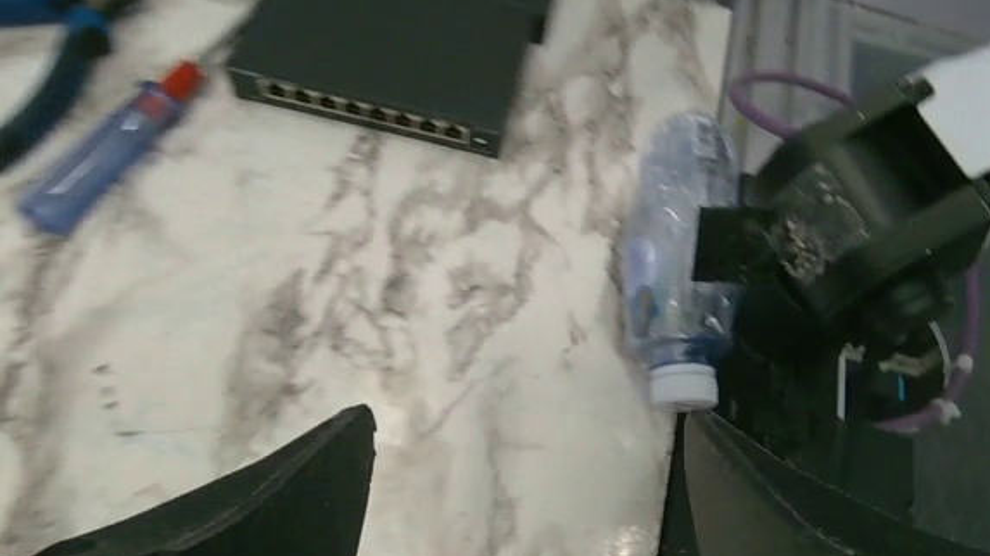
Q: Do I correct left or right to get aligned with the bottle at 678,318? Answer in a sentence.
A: The bottle at 678,318 lies to the gripper's right.
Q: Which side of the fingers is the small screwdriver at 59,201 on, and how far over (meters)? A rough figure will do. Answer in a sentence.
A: The lateral shift required before the jaws line up with the small screwdriver at 59,201 is 0.24 m to the left.
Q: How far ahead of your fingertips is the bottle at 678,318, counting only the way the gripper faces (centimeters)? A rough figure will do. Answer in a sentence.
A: The approach depth from the fingertips to the bottle at 678,318 is about 14 cm.
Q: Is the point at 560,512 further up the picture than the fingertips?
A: No.
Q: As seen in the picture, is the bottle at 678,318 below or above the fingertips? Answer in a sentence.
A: In the picture, the bottle at 678,318 is above the fingertips.
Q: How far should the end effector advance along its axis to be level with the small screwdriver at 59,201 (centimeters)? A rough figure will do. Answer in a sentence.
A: The remaining forward travel before the fingers are even with the small screwdriver at 59,201 is 18 cm.
